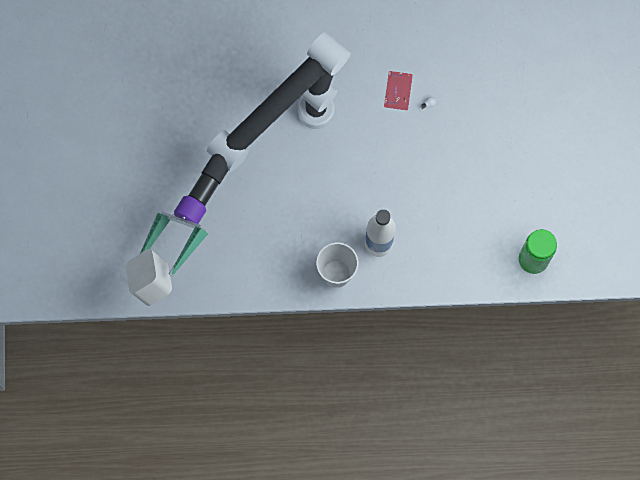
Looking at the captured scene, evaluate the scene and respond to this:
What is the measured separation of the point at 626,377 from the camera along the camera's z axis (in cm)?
468.2

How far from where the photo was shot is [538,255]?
3769mm

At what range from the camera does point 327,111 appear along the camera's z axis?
3959 millimetres

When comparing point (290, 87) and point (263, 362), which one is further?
point (263, 362)

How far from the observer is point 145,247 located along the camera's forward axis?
3.83m

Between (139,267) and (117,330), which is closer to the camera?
(139,267)

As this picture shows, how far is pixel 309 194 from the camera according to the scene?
12.959 ft

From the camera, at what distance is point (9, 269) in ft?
12.81

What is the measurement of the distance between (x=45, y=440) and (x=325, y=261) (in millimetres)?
1132

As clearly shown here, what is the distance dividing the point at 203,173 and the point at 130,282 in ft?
0.92

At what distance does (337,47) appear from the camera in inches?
145.00

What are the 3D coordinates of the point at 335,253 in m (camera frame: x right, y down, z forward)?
(0.033, 0.029, 3.870)

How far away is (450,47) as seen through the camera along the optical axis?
403.5cm

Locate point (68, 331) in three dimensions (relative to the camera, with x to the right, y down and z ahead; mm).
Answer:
(-652, 237, 4698)

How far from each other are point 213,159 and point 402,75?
1.602ft

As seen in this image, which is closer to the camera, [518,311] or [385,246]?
[385,246]

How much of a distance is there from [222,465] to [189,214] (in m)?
1.04
